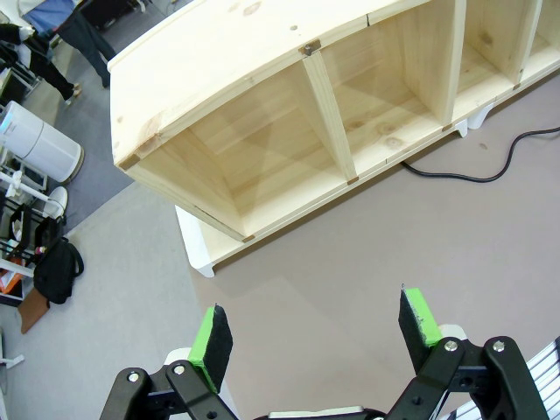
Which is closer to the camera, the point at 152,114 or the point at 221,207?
the point at 152,114

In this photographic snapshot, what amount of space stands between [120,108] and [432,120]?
0.452m

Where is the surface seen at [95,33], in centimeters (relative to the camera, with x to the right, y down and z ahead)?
(-164.6, -161.9, 216.6)

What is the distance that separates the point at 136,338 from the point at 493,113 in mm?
1795

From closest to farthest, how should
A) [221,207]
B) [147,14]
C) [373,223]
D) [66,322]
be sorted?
1. [221,207]
2. [373,223]
3. [66,322]
4. [147,14]

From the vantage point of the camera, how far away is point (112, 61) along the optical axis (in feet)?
1.108

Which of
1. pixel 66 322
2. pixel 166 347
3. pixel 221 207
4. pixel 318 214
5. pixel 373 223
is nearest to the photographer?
pixel 221 207

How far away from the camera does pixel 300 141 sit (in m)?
0.531

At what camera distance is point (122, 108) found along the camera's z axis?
0.291m

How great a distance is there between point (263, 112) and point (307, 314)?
0.351m

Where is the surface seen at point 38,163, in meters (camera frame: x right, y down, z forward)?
(-1.842, -0.393, 1.896)

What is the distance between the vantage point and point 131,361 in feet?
4.861

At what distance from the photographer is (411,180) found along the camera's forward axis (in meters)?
0.512

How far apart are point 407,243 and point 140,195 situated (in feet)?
5.693

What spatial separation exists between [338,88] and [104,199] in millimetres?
1939

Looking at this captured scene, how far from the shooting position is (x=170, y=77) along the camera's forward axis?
28.0 centimetres

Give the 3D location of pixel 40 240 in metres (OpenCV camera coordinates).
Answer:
(-1.884, 0.200, 1.991)

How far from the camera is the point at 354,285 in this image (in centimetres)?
48.8

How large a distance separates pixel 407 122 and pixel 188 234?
0.424 metres

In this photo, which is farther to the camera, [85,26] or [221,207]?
[85,26]

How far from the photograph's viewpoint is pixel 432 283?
44.7 centimetres

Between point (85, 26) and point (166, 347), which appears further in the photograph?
point (85, 26)

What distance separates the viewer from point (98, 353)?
1.571 meters
